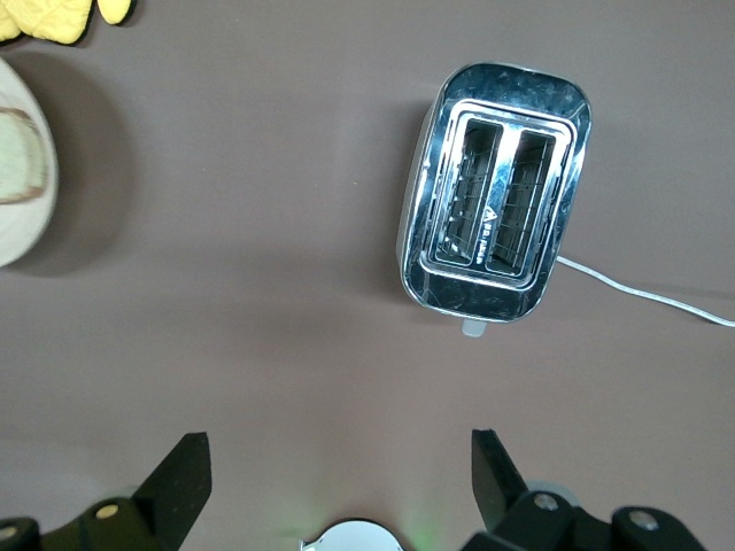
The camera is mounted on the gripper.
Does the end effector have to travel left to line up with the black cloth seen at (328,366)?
can't see any black cloth
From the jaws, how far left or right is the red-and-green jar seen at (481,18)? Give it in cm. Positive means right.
not in this picture
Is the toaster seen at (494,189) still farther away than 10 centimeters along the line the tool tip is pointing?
yes
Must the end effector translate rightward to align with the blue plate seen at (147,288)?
not in the image
